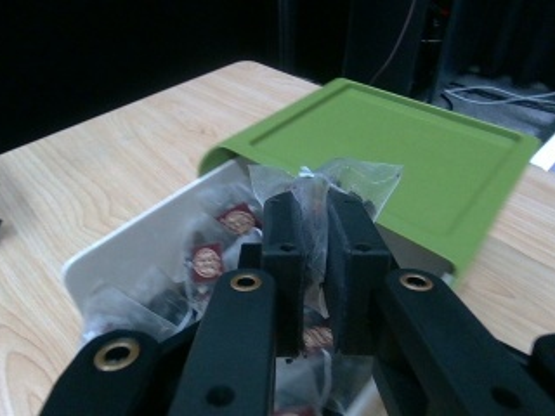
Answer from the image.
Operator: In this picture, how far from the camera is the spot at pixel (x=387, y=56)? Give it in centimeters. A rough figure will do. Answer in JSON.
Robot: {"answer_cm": 142}
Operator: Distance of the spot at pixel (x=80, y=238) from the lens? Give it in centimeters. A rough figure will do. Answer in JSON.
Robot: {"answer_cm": 34}
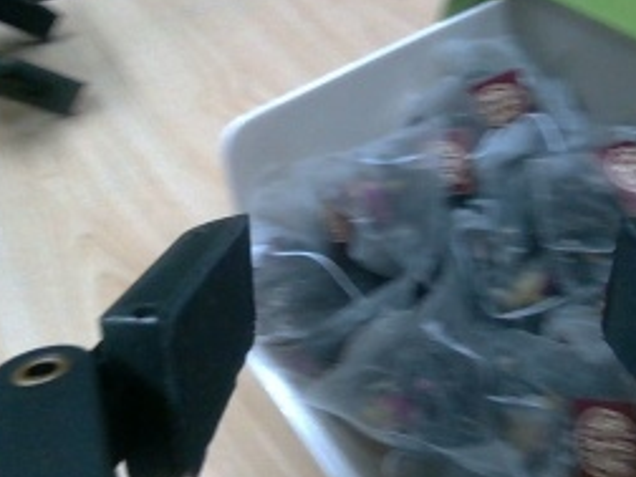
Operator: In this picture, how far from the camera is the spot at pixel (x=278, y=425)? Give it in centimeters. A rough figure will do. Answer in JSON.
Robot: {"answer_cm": 21}
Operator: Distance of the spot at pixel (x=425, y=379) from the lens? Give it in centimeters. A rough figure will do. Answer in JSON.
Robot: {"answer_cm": 14}
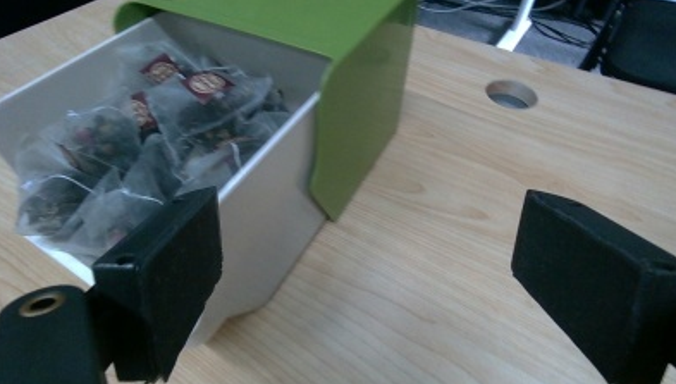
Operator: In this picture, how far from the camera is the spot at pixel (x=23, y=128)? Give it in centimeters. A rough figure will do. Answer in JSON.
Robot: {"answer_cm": 19}
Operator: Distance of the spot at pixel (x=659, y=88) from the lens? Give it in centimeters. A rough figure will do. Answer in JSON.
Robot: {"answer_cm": 71}
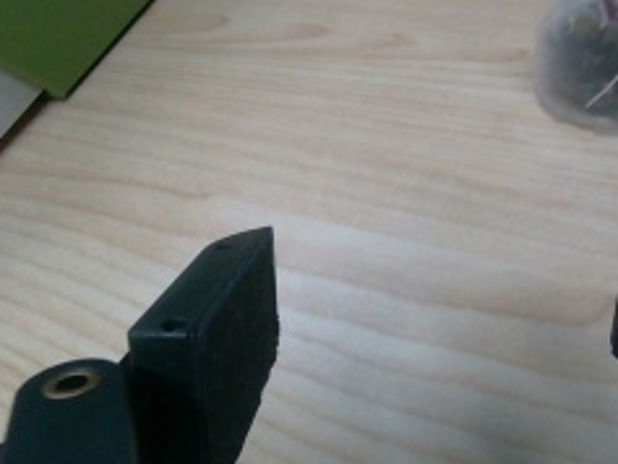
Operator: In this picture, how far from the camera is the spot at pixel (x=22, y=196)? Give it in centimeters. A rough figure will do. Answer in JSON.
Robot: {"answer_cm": 22}
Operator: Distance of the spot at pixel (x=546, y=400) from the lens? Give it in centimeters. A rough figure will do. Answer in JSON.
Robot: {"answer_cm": 13}
